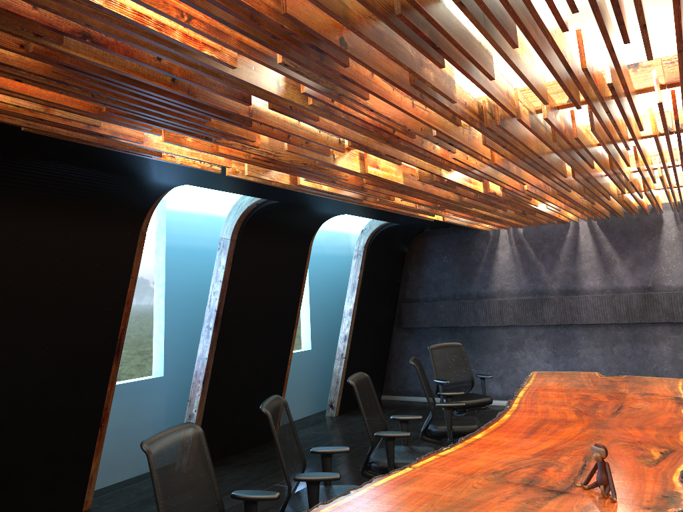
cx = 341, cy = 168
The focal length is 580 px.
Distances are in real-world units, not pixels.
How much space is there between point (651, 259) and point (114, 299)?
306 inches

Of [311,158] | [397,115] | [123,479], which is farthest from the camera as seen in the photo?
[123,479]

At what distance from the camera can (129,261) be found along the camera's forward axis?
577 centimetres

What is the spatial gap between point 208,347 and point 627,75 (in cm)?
553

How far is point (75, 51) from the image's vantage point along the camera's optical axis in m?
2.38

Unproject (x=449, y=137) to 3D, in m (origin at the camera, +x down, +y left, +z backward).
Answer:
(-0.21, -0.72, -3.89)

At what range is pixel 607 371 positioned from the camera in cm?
911

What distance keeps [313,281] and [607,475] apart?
7.64 meters

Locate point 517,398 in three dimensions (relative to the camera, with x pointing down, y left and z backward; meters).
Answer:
(2.33, -1.79, -5.92)

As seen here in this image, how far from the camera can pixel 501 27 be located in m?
2.31

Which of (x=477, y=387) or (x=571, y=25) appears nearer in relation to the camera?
(x=571, y=25)

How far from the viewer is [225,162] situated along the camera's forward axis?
14.5ft

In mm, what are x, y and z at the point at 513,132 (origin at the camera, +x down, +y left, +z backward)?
(-244, -1162, -3959)

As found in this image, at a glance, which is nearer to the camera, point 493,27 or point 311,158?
point 493,27

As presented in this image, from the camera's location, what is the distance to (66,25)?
2202 mm

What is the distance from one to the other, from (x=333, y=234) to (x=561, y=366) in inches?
180

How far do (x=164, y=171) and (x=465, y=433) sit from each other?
3891mm

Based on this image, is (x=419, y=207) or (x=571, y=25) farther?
(x=419, y=207)

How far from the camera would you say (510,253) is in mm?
10176

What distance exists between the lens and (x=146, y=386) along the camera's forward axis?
23.2 ft

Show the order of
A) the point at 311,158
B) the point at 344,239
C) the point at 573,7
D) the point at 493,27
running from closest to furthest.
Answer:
the point at 573,7 < the point at 493,27 < the point at 311,158 < the point at 344,239

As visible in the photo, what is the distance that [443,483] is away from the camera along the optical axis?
134 inches

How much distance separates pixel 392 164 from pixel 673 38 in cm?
241
